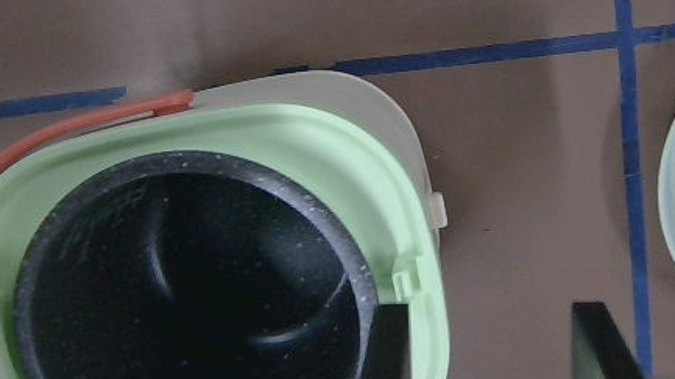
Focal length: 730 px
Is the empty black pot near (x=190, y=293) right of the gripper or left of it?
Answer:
Left, that's it.
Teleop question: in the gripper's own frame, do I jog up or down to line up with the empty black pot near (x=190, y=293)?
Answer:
It's down in the gripper's frame.
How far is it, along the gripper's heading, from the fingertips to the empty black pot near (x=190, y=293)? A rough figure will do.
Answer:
22 centimeters or so.
